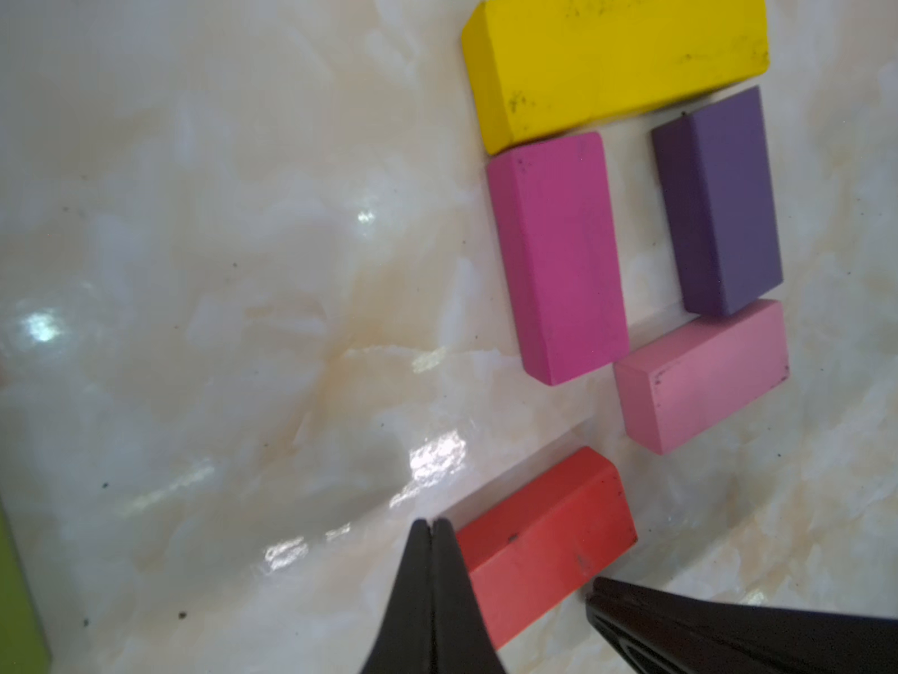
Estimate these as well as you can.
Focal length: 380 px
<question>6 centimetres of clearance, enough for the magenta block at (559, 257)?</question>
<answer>Yep</answer>
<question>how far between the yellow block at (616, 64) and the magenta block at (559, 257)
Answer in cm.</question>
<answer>Approximately 4.8 centimetres</answer>
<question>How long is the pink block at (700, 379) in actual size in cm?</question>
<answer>Approximately 6.2 centimetres</answer>
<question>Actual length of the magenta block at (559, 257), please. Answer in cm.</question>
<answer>Approximately 5.9 centimetres</answer>
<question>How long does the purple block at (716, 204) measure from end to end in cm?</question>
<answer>Approximately 6.0 centimetres</answer>
